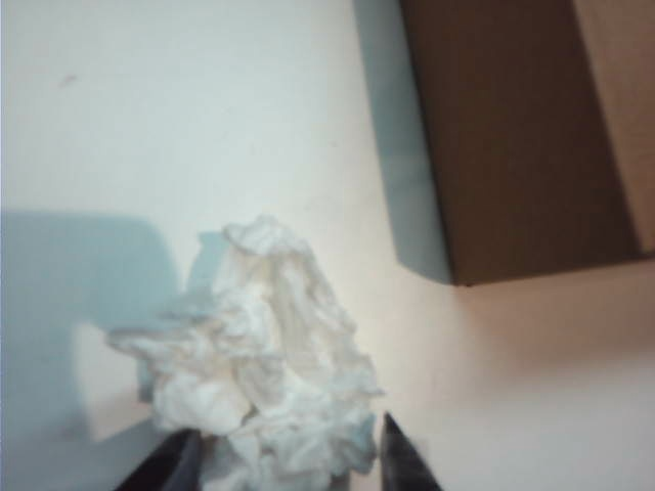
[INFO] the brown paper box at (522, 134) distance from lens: 9.9cm
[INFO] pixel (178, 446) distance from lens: 8.4cm
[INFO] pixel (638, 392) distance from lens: 14.6cm
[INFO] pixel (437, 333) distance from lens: 13.2cm
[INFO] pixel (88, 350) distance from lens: 10.9cm
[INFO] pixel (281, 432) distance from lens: 9.9cm
